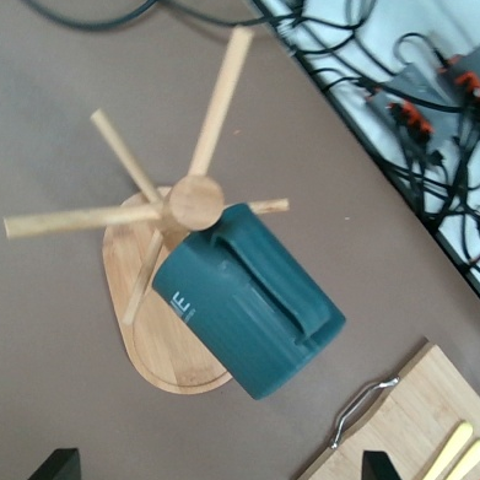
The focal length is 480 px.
As the camera sees it, are both 'the gripper isn't right of the wooden mug tree' and 'the wooden mug tree isn't left of the gripper' true?
No
To group a napkin with the wooden mug tree, which side of the photo, right or left, should it be placed on?
Left
Would the camera flash's light be weaker by the time it reached the wooden mug tree than at the teal cup?
Yes
In a y-up frame laid over the photo, is the y component of the offset vector from the teal cup toward the wooden mug tree positive or negative?
Negative
